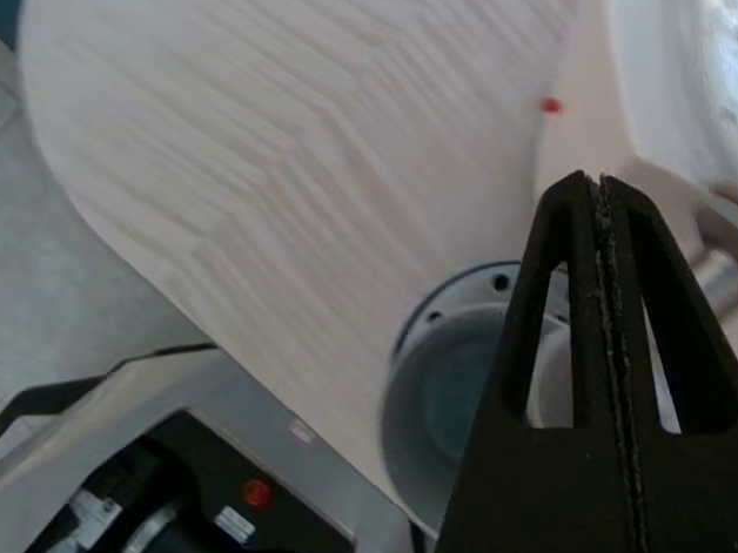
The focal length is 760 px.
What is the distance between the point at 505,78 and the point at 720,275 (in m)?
0.280

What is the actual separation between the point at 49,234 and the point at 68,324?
140 millimetres

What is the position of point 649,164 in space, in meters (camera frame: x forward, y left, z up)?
(0.149, -0.058, 0.023)

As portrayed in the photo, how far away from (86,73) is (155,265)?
0.110 metres

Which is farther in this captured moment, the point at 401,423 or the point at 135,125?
the point at 135,125

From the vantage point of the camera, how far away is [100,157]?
42.7 cm

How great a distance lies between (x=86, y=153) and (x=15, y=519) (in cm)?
67.5

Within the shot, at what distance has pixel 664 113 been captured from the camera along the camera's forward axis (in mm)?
152

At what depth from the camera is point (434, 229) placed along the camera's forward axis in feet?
1.323

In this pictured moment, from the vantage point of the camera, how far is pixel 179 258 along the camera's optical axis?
42.0 cm

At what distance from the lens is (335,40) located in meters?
0.418

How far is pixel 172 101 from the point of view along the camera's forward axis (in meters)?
0.426

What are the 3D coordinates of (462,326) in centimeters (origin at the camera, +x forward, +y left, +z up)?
(33.7, -4.2, -2.2)

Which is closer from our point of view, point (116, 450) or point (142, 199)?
point (142, 199)

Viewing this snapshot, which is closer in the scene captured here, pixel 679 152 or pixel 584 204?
pixel 584 204

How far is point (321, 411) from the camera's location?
40.4 centimetres

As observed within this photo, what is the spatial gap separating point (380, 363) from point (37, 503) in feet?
2.304

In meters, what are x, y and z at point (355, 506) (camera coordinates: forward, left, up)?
(0.910, 0.012, -0.265)

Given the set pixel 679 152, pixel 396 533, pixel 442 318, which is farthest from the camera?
pixel 396 533

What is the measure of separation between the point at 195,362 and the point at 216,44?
0.582m

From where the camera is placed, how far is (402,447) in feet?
1.172

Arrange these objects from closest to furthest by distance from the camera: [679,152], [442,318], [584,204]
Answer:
[584,204]
[679,152]
[442,318]

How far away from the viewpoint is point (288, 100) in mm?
418
